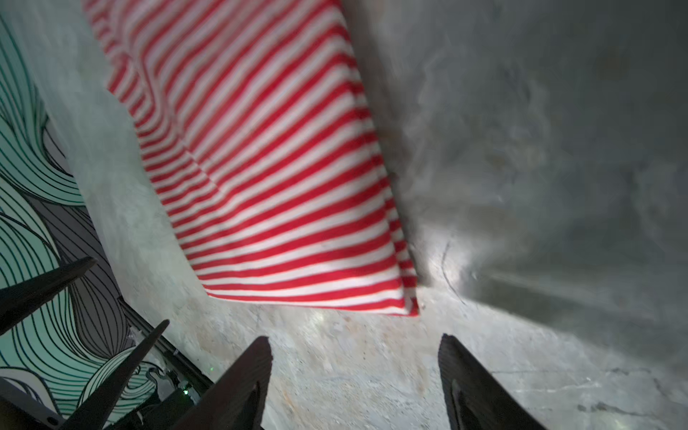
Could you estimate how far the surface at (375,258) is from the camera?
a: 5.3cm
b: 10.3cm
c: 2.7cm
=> b: 10.3cm
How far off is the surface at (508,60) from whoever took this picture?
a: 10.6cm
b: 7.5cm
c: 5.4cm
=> b: 7.5cm
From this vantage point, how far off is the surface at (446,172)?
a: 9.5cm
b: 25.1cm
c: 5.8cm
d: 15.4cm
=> a: 9.5cm
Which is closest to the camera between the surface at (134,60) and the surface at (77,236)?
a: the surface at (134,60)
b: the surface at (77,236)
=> a: the surface at (134,60)
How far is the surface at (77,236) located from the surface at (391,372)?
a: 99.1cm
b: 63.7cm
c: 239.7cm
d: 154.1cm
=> b: 63.7cm
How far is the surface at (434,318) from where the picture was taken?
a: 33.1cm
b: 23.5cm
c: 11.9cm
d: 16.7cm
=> c: 11.9cm
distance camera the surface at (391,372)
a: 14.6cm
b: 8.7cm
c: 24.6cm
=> a: 14.6cm
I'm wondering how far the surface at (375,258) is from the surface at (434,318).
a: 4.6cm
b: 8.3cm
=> a: 4.6cm
